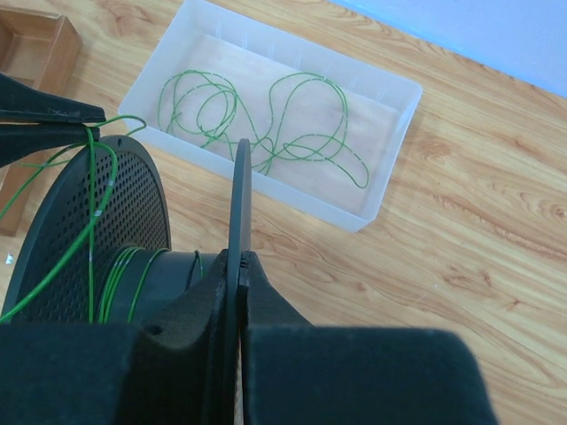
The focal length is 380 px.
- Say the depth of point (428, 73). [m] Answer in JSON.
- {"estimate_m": 0.500}
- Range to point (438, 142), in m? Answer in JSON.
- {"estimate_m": 0.476}
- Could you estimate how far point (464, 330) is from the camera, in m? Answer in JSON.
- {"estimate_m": 0.421}
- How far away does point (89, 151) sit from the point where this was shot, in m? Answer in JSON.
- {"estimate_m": 0.145}
